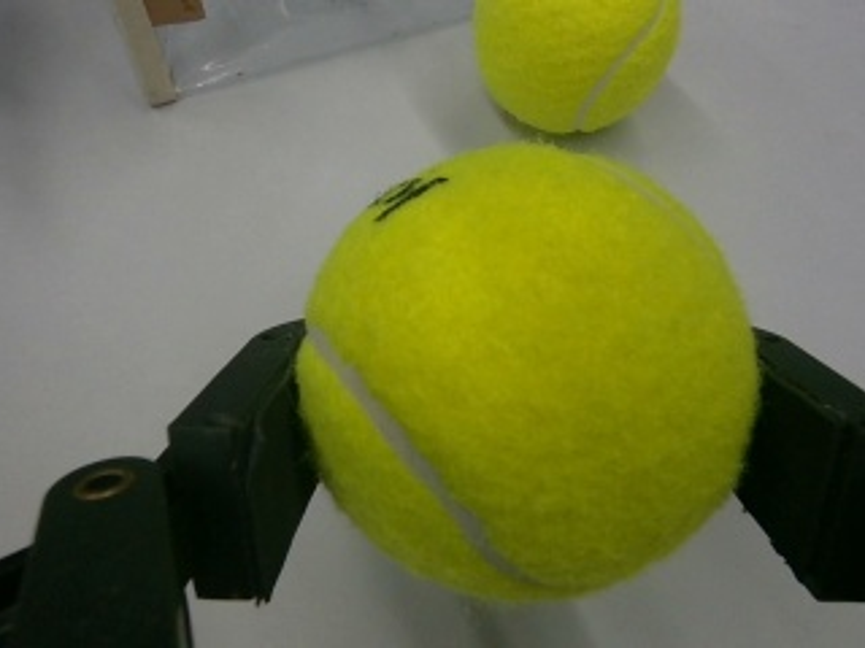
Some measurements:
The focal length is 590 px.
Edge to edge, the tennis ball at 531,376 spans 0.058 m.
